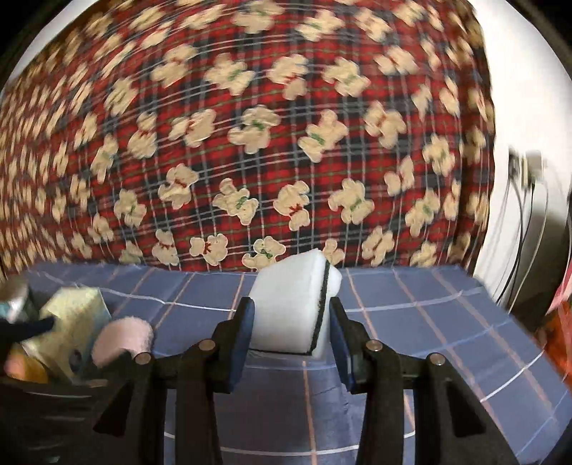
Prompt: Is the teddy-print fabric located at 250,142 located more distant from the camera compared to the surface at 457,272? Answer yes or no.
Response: no

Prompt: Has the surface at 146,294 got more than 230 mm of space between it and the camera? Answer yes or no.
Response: yes

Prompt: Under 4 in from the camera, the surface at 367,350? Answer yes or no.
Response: yes

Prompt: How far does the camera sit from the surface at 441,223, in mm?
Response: about 356 mm

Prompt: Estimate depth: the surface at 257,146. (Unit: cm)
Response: about 30.0 cm

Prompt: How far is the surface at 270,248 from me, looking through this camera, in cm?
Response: about 37.2 cm

